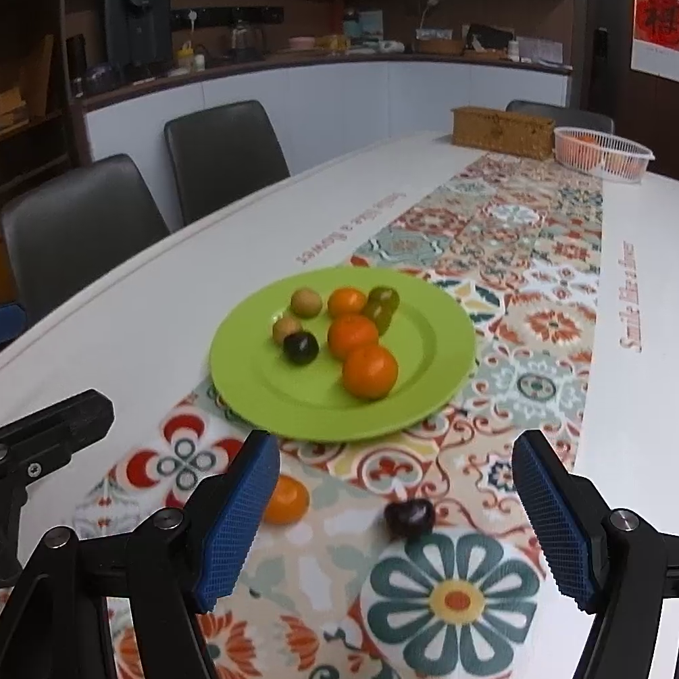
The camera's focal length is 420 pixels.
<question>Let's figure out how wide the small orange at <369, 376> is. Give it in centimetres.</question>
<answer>approximately 3.8 centimetres</answer>
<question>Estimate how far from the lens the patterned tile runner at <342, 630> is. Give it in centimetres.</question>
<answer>approximately 17.0 centimetres</answer>
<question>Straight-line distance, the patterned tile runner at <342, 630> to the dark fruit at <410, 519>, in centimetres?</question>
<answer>approximately 7.2 centimetres</answer>
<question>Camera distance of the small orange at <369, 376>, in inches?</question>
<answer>approximately 11.2 inches</answer>
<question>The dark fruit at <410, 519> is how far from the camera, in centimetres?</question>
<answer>approximately 20.7 centimetres</answer>
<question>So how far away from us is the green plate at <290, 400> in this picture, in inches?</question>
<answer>approximately 11.4 inches</answer>
